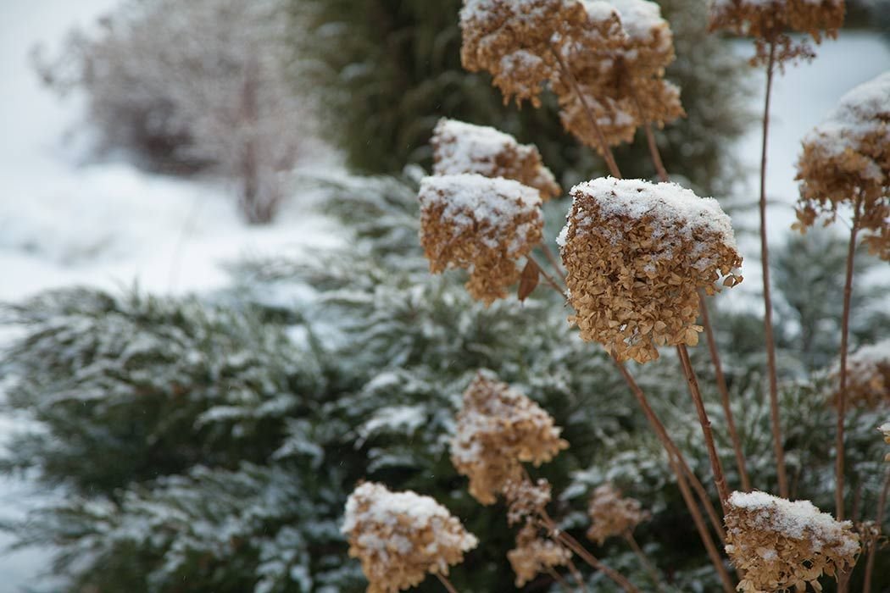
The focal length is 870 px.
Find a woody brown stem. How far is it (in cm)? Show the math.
Location: (767, 282)
Opposite edges: (770, 40), (781, 496)
Size in pixels = √((781 − 770)² + (496 − 40)²) = 456 px
Physical size ≈ 37.0 cm
Depth = focal length × physical size ÷ size in pixels = 870 × 37.0 ÷ 456 = 70.6 cm
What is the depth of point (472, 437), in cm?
73.6
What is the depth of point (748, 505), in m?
0.512
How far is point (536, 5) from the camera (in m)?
0.655
